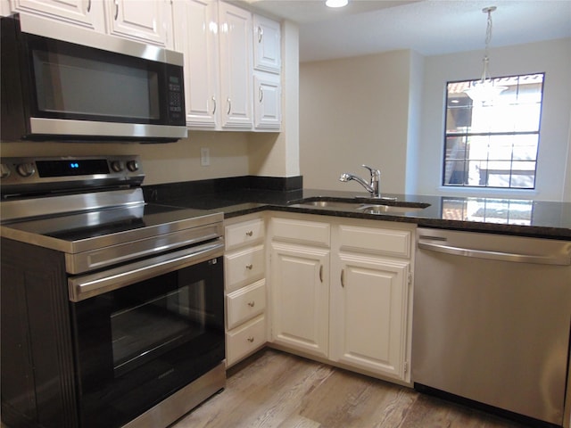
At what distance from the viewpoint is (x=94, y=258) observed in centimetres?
139

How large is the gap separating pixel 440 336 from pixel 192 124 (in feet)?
5.39

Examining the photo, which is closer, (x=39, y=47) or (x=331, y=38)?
(x=39, y=47)

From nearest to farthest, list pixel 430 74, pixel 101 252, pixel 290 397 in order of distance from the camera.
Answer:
1. pixel 101 252
2. pixel 290 397
3. pixel 430 74

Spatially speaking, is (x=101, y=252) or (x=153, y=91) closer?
(x=101, y=252)

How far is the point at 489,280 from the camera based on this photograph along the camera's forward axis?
1.76 m

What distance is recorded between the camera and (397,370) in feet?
6.73

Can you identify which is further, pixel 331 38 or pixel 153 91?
pixel 331 38

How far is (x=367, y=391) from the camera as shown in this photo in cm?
210

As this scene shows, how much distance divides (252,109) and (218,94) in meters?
0.30

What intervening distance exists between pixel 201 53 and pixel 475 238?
1.67 meters

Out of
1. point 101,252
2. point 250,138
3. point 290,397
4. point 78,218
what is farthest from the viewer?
point 250,138

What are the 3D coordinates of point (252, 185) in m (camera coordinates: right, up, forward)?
(-0.25, 0.21, 3.10)

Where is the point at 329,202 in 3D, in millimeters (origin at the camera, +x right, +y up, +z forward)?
(296, 75, 2756)

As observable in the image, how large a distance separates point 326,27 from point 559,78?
2.76 metres

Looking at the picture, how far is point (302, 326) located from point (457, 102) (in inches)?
164

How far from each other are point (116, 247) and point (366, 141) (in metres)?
4.29

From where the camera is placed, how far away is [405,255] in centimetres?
195

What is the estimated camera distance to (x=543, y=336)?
1.69 metres

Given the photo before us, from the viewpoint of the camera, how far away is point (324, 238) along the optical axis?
2168 mm

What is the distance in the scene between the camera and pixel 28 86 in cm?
145

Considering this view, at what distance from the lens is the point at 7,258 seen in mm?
1552

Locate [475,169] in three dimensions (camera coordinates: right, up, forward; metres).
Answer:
(2.45, 0.57, 5.30)
